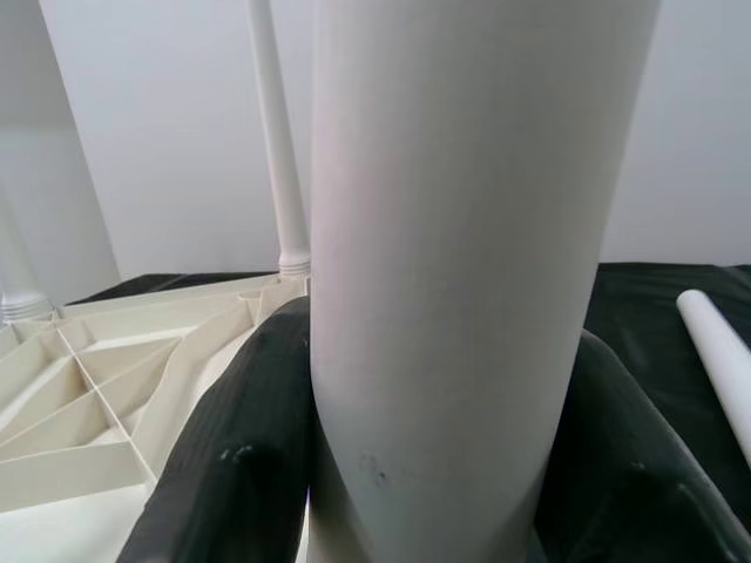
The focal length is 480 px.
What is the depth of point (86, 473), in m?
0.306
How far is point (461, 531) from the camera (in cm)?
6.1
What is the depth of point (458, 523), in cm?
6.0
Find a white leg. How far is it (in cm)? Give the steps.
Pixel: (420, 325)
Endpoints: (314, 279), (591, 283)
Apparent size = sqrt((591 - 314)^2 + (283 - 279)^2) = 277 px
Actual size: about 3.4 cm
Depth = focal length * actual size / apparent size = 480 * 3.4 / 277 = 5.9 cm
